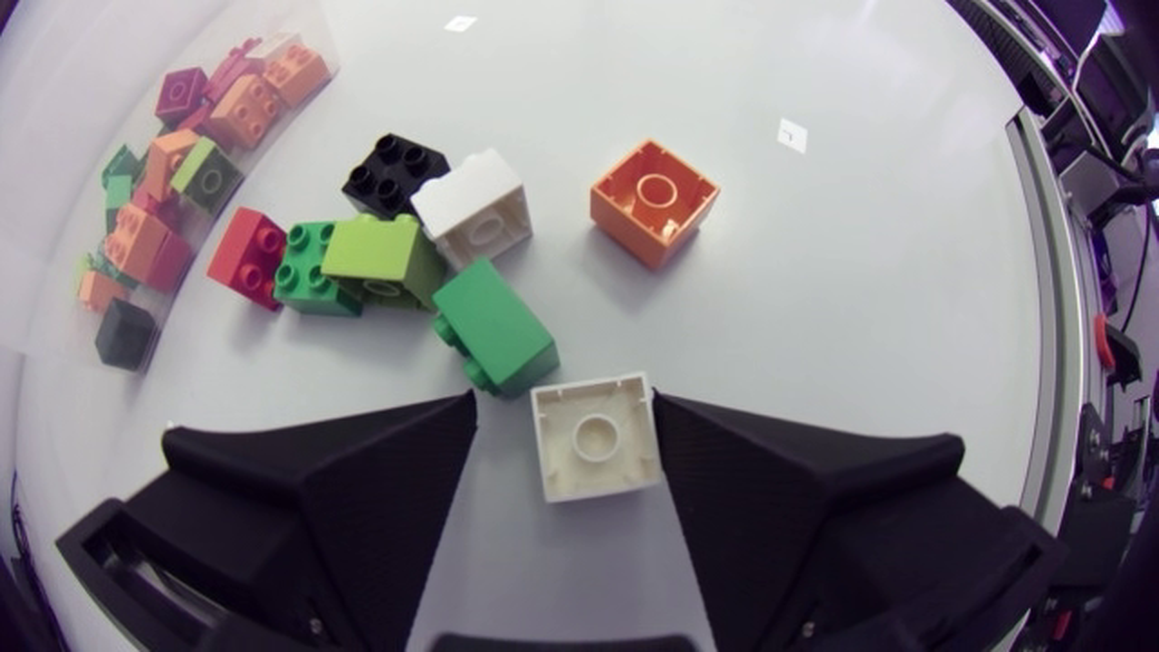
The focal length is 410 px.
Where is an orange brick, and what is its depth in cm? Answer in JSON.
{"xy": [652, 201], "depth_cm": 13.8}
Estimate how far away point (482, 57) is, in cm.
18.8
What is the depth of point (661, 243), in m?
0.123
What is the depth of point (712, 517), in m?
0.068
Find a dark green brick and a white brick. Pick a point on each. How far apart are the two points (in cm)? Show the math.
Dark green brick: at (493, 326), depth ≈ 10.5 cm
White brick: at (596, 441), depth ≈ 10.1 cm
Gap in the image plane ≈ 4.0 cm
Depth gap = 10.5 - 10.1 = 0.4 cm
Distance = √(gap in the image plane² + depth gap²) = √(4.0² + 0.4²) = 4.0 cm
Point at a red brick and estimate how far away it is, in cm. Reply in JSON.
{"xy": [247, 256], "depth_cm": 12.1}
